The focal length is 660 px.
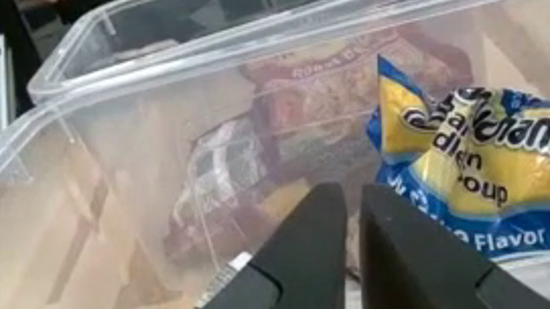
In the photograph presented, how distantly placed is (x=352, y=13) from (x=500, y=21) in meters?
0.07

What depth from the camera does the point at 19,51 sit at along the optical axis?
796 mm

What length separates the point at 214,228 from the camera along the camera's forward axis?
1.153ft

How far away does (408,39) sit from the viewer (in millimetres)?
298

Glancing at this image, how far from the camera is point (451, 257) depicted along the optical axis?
0.08 metres

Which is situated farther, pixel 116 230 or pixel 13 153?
pixel 116 230

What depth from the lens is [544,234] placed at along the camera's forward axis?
8.50 inches

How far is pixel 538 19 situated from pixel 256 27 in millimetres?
131

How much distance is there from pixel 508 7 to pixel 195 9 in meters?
0.27

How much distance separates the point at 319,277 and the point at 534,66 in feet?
0.81

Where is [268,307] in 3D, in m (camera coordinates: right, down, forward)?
(-0.001, 0.015, 0.066)

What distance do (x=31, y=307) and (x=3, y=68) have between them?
21.91 inches

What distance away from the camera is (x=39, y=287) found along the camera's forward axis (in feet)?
0.93

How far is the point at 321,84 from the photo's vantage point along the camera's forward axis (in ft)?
1.03

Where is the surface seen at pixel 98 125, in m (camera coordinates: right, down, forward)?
(-0.088, -0.015, 0.331)

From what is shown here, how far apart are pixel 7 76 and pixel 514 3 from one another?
2.072 ft

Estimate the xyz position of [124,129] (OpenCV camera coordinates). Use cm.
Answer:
(-7.5, -1.3, 33.3)

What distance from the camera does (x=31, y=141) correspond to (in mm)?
309

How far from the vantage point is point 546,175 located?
214 mm
